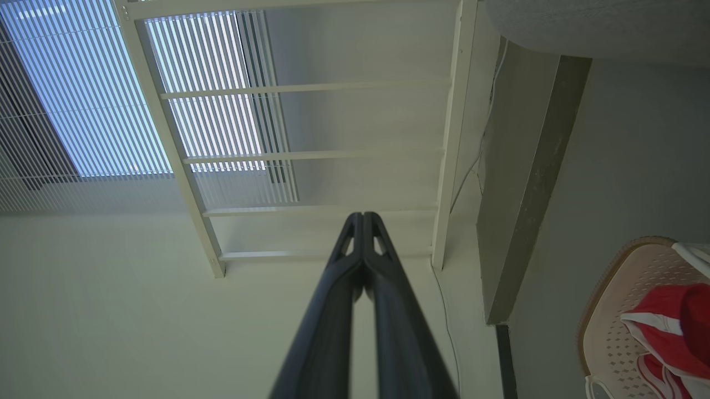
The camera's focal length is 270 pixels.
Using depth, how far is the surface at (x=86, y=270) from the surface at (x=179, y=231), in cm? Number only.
38.5
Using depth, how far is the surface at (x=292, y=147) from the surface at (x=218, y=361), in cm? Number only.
78.5
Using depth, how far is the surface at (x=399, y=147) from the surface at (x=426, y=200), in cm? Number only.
24.0
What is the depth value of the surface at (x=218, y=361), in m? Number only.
0.930
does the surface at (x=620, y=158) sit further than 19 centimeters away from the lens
Yes
